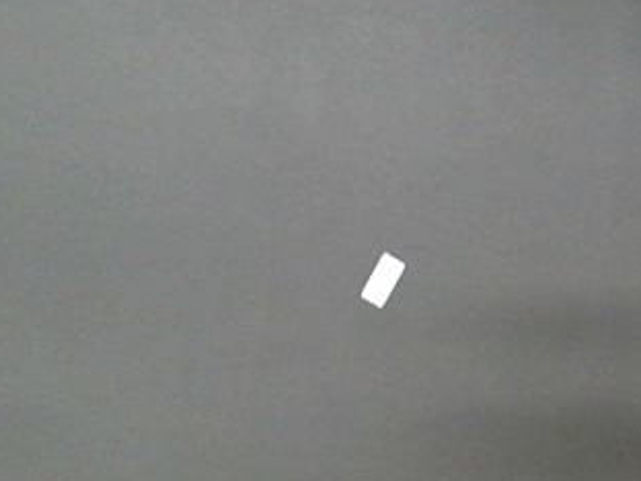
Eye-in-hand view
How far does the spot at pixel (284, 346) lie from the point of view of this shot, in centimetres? Approximately 58.9 cm.
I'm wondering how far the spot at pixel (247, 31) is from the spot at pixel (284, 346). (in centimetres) That's roughly 21.7 cm.
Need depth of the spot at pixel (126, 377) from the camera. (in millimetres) About 613 mm from the camera.
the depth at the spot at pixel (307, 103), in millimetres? The spot at pixel (307, 103) sits about 558 mm away.
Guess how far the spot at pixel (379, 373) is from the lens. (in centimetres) 58.1 cm from the camera.
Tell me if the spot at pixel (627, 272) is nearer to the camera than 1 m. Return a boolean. True
